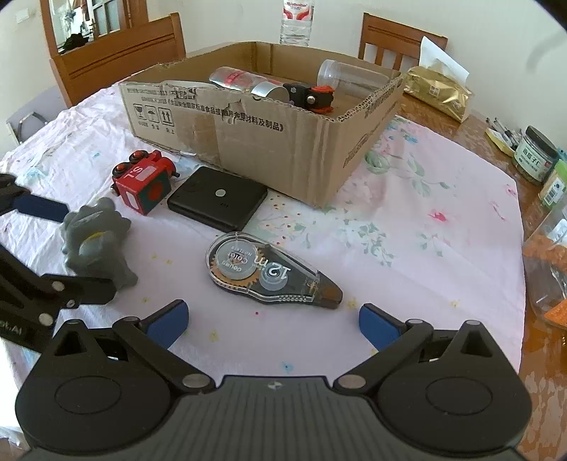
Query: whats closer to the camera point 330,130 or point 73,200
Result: point 330,130
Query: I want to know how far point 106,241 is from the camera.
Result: roughly 13.7 cm
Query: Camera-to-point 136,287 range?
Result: roughly 15.7 cm
